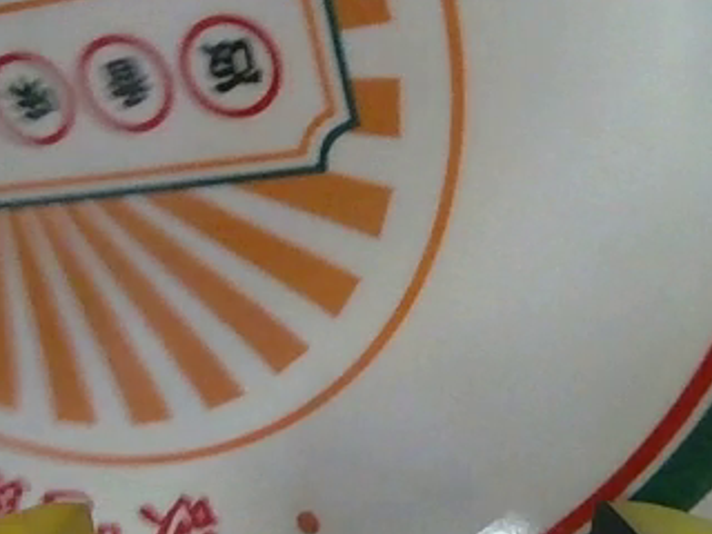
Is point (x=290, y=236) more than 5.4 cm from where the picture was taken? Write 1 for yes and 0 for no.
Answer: 1
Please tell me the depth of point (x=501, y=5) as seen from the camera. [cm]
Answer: Roughly 9 cm
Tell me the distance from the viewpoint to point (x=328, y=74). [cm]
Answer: Roughly 9 cm
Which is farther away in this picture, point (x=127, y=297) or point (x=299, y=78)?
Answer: Point (x=127, y=297)
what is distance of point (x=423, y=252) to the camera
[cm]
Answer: Roughly 10 cm
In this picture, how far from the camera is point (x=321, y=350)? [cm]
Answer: Roughly 11 cm
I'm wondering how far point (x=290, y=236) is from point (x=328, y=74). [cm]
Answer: Roughly 2 cm
